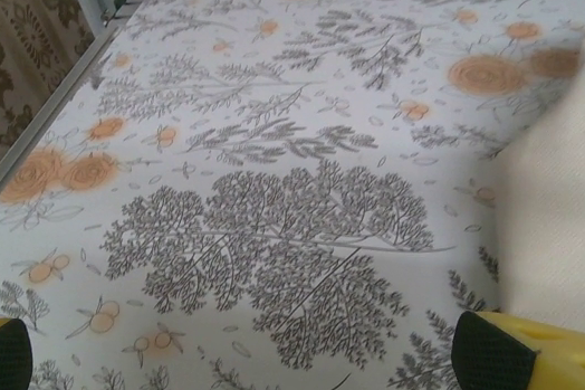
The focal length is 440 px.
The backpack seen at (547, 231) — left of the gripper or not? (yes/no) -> No
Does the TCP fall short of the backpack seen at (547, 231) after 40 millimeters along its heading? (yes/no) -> Yes
